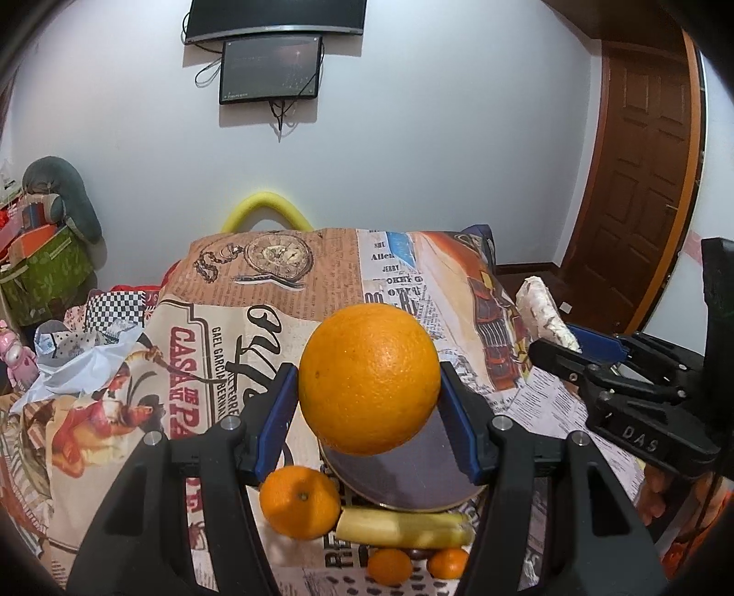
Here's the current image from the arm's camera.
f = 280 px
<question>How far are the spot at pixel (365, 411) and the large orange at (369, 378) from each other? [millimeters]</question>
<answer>~11 millimeters</answer>
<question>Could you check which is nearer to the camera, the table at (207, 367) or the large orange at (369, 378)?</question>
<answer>The large orange</answer>
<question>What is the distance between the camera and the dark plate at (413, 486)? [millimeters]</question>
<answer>~208 millimeters</answer>
